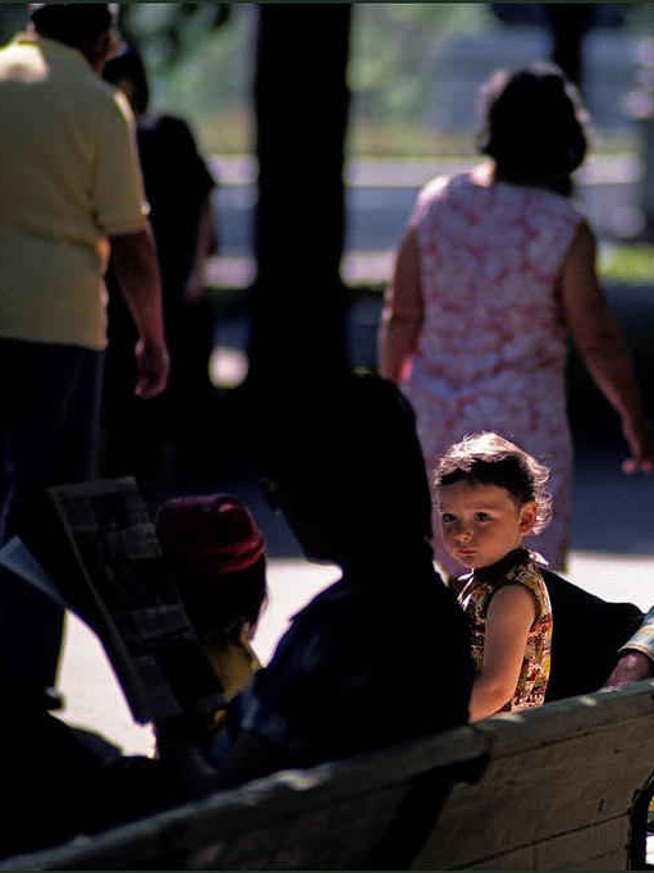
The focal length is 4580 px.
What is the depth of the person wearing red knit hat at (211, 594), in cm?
743.7
